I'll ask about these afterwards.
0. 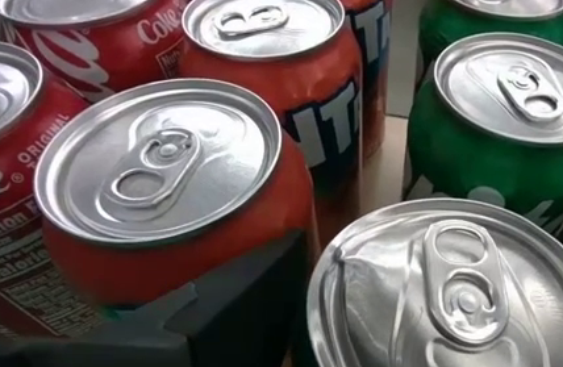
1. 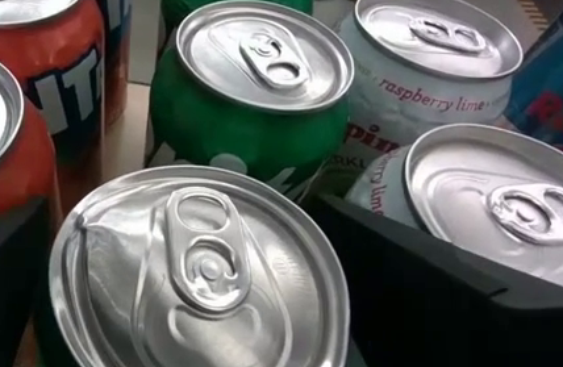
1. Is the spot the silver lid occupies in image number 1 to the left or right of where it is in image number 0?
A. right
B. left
B
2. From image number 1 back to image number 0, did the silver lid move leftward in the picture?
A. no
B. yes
A
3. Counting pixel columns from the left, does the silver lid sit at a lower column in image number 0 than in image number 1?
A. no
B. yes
A
